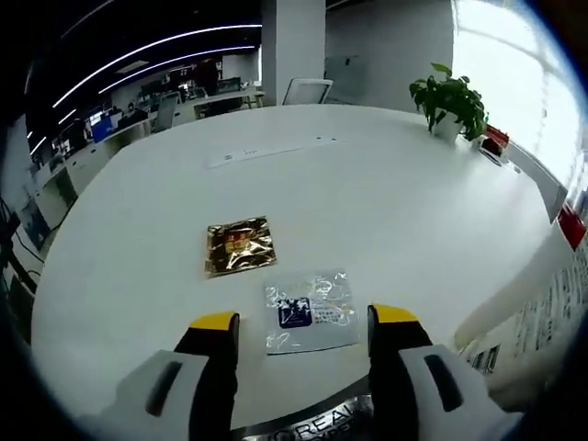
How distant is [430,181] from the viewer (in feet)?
0.927

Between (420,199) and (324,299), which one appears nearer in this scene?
(324,299)

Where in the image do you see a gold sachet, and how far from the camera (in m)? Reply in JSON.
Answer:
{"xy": [239, 246], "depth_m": 0.175}

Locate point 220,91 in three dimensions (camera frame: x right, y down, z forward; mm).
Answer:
(-1395, -2309, 2737)

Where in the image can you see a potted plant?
(448,96)

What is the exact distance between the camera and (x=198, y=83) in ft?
8.581

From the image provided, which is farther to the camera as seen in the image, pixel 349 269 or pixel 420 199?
pixel 420 199

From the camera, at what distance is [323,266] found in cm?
16.0

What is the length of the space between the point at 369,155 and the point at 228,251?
0.308m

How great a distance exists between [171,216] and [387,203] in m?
0.275

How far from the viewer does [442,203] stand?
0.766 feet

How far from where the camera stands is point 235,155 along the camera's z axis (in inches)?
13.32

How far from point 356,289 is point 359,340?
4.2 centimetres

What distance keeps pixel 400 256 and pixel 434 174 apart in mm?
255

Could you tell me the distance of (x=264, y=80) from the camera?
90.68 inches

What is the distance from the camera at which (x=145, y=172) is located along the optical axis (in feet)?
1.048

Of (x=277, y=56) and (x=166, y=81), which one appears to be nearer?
(x=277, y=56)

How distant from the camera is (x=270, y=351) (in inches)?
4.19

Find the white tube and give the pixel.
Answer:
(542, 312)

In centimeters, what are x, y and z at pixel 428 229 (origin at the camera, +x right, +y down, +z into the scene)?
(15.4, 1.1, 19.3)

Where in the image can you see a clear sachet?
(311, 310)
